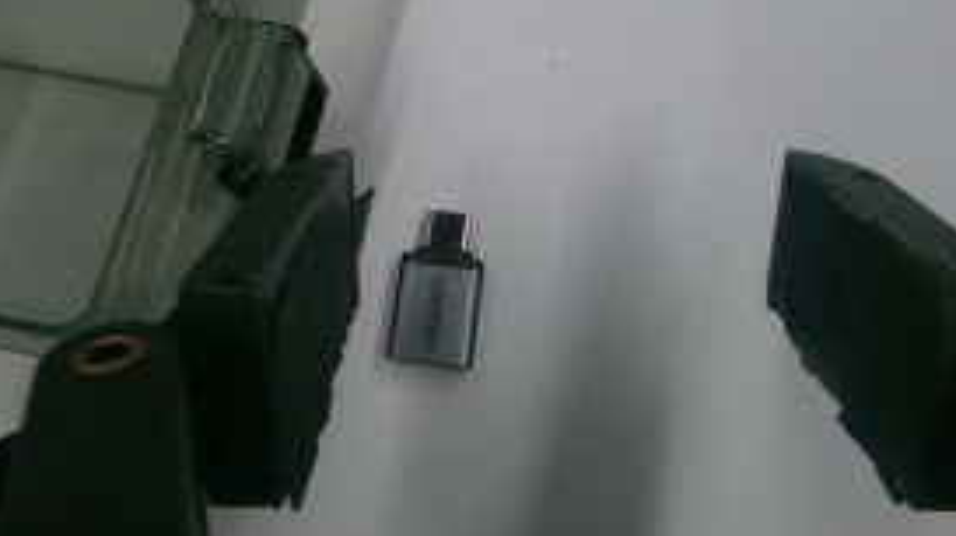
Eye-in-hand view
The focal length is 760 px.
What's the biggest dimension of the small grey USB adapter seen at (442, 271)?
2.6 cm end to end.
